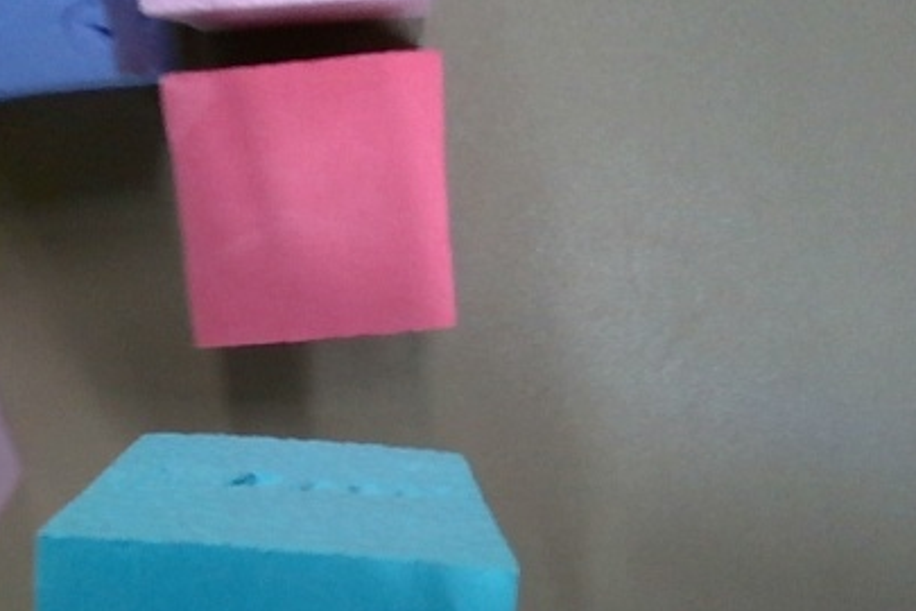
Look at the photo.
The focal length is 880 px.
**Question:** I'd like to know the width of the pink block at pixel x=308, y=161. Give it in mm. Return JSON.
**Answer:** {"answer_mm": 56}

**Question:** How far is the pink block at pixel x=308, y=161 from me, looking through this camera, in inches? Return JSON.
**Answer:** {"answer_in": 7.2}

